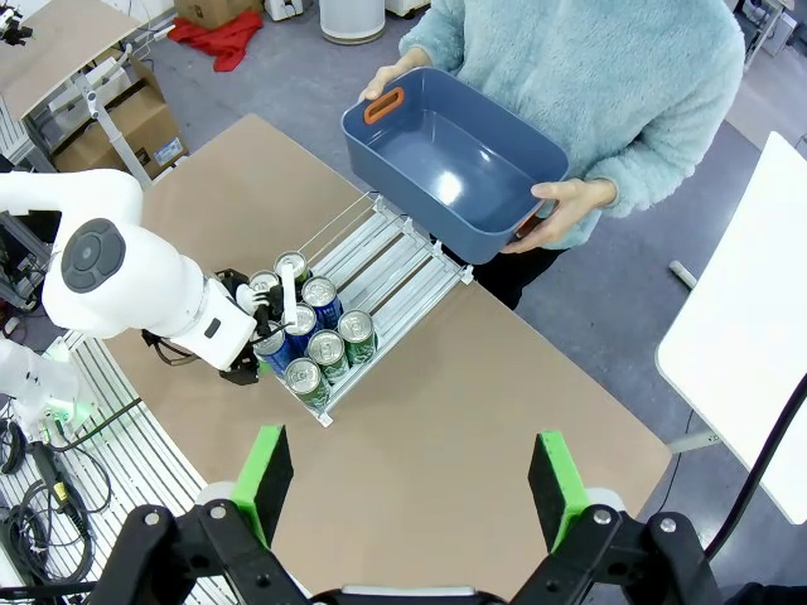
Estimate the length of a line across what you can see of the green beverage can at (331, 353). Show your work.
Real size ≈ 4.6 cm
Endpoints: (318, 364), (343, 344)
Size in pixels = sqrt((343 - 318)^2 + (364 - 344)^2) = 32 px
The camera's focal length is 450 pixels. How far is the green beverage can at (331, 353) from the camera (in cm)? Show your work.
Depth = focal length * real size / size in pixels = 450 * 4.6 / 32 = 64.7 cm
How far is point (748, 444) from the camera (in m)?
0.73
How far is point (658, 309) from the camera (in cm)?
182.4
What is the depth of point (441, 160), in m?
0.68
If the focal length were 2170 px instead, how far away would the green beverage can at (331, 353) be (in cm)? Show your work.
Depth = focal length * real size / size in pixels = 2170 * 4.6 / 32 = 311.9 cm
